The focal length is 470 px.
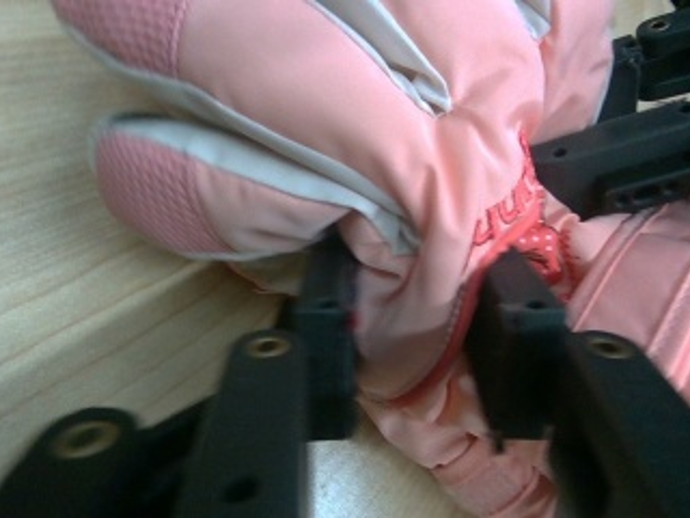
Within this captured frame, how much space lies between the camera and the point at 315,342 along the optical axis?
0.07 meters

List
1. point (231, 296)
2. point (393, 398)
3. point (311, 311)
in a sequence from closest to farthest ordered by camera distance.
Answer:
1. point (311, 311)
2. point (393, 398)
3. point (231, 296)

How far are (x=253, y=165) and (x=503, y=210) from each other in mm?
44

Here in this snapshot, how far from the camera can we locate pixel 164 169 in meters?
0.08

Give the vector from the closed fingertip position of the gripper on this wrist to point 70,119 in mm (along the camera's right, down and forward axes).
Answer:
(-82, -42, 5)

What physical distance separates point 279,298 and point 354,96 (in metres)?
0.07

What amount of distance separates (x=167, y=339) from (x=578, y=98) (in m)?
0.11

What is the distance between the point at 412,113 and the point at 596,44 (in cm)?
6.1

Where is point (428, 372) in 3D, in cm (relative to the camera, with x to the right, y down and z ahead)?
(1.6, 2.1, 8.8)

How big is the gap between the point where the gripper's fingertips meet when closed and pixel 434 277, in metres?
0.03

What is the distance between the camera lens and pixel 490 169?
0.08 metres

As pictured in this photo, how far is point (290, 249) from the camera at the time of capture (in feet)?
0.29

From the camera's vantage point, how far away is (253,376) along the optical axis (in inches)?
2.47

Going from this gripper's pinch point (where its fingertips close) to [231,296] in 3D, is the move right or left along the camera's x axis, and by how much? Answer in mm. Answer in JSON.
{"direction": "left", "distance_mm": 43}

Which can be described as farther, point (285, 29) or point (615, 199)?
point (615, 199)

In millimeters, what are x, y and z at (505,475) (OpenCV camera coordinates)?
(35, 47, 99)

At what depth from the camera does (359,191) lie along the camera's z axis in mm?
77

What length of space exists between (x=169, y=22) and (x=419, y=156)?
0.143 ft

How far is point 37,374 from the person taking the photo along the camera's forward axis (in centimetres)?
9.8

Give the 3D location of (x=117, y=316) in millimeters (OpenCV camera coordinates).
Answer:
(-51, 13, 108)

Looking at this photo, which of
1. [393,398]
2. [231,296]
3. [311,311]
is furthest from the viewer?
[231,296]

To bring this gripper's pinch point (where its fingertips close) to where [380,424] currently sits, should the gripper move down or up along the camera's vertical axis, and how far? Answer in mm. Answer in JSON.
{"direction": "down", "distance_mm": 33}

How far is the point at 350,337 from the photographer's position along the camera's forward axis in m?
0.08

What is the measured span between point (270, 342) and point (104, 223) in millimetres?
66

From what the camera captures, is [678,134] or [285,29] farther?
[678,134]

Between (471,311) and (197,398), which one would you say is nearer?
(471,311)

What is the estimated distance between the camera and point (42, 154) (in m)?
0.11
